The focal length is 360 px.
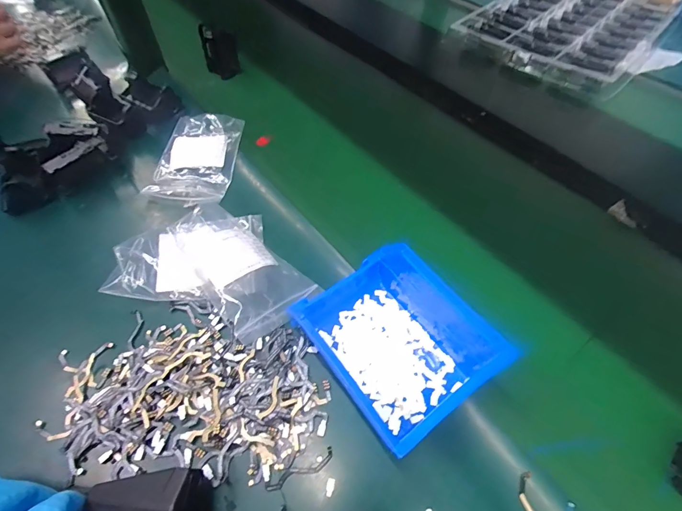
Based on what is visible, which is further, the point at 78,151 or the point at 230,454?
the point at 78,151

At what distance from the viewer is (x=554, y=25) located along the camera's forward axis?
69.8cm

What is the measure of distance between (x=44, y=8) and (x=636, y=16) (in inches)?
48.64

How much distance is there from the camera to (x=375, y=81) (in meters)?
0.80

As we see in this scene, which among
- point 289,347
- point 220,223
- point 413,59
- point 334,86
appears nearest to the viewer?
point 289,347

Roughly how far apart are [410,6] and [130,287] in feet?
3.02

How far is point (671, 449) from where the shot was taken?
284 mm

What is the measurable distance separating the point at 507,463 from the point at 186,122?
1.745 feet

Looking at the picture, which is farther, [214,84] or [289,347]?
[214,84]

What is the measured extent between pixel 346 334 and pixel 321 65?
609mm

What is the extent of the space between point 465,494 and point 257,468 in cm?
15.3

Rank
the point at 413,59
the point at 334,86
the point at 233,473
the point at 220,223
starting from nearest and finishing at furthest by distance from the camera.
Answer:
1. the point at 233,473
2. the point at 220,223
3. the point at 334,86
4. the point at 413,59

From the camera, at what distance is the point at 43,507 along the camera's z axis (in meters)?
0.22

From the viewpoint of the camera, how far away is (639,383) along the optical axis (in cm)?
31.3

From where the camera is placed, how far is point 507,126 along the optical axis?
1.684ft

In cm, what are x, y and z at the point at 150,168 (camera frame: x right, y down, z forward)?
(-24.9, -11.3, 46.9)

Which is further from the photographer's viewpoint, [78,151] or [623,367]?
[78,151]

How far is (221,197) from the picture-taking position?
0.42m

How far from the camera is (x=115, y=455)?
277 millimetres

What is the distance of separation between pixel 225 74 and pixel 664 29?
0.81m

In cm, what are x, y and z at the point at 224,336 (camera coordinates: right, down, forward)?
(-10.6, 7.4, 33.0)

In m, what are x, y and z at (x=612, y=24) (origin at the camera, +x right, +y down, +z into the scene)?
(0.531, -0.452, 0.704)

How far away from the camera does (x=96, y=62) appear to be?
1.939 feet
